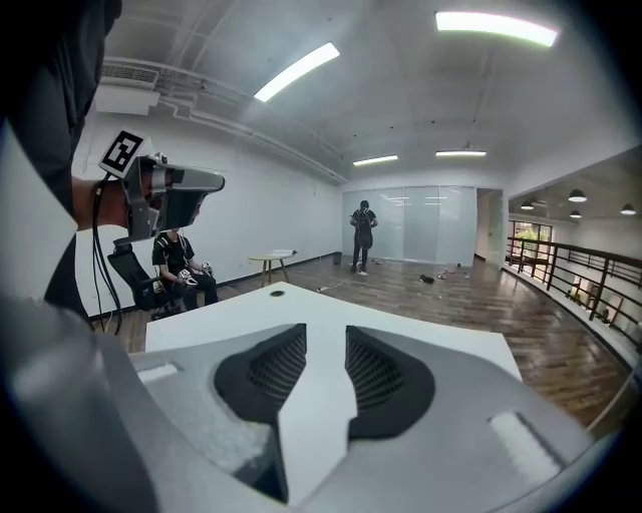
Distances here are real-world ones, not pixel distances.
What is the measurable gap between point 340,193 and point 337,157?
123.2 cm

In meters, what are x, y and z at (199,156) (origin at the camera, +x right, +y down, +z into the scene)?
(-1.988, -1.574, 1.727)

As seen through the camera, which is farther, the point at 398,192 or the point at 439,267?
the point at 398,192

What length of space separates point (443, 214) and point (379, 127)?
280.8 centimetres

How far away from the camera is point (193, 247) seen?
6.287 feet

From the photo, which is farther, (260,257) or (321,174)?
(321,174)

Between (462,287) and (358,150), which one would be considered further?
(358,150)

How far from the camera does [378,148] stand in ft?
12.326

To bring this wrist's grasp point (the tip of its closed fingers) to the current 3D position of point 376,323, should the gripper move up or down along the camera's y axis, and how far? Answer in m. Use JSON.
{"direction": "down", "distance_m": 0.130}

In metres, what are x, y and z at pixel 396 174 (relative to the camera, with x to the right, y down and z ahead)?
(2.097, -2.435, 3.972)

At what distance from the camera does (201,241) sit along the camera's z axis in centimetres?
201.6

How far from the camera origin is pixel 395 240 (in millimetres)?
4318

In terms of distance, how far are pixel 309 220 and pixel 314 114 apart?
2578 mm

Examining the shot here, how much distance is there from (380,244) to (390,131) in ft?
10.372

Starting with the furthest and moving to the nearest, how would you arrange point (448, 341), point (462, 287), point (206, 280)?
point (462, 287) > point (206, 280) > point (448, 341)

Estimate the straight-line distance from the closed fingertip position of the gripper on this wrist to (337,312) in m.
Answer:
0.371

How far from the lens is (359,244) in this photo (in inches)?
132.44

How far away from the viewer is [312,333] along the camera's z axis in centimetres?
35.8

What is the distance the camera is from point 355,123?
2880 millimetres

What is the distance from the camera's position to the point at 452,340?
0.280m

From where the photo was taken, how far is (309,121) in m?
2.803

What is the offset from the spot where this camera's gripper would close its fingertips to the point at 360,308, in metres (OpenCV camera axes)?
(0.120, 0.114, 0.370)

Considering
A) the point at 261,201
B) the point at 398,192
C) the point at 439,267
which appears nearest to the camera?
the point at 261,201

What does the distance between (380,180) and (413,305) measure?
12.808 ft

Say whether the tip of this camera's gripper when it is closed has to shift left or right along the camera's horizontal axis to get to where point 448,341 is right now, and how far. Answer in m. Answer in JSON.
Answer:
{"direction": "right", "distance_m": 0.303}

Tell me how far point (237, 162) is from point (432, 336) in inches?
130.97

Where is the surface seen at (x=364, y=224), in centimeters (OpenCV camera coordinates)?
(84.1, -69.4, 322.0)
